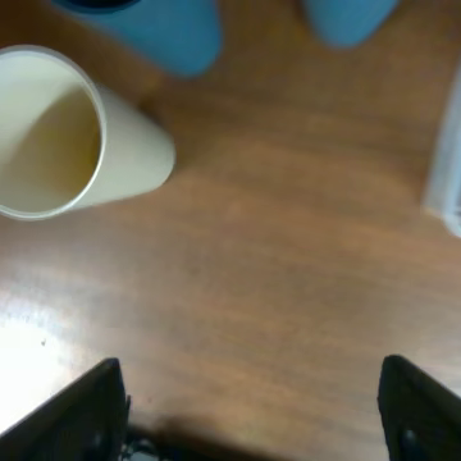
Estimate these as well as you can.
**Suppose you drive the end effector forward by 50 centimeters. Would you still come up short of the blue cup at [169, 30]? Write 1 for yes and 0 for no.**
0

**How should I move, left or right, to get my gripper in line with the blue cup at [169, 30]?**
Left

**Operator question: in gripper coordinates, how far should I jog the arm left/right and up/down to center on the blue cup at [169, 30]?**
Left 5.5 centimeters; up 7.1 centimeters

